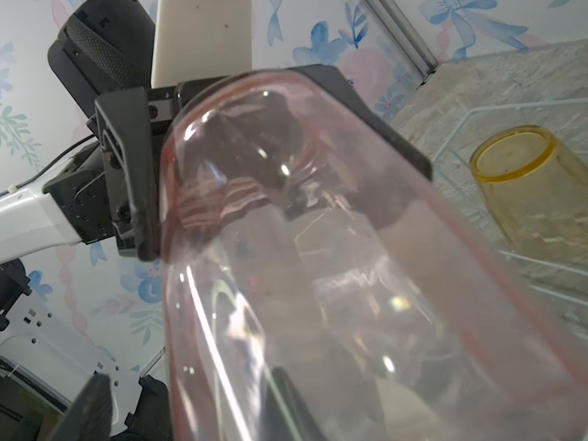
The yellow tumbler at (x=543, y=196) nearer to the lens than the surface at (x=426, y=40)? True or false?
True
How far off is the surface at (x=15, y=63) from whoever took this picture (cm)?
52.9 cm
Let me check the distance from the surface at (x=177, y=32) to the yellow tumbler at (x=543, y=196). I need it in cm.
33.2 cm
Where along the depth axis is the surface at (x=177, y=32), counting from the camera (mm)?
143 mm
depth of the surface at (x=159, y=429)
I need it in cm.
45.5 cm
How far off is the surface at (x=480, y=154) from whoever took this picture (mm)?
412 mm
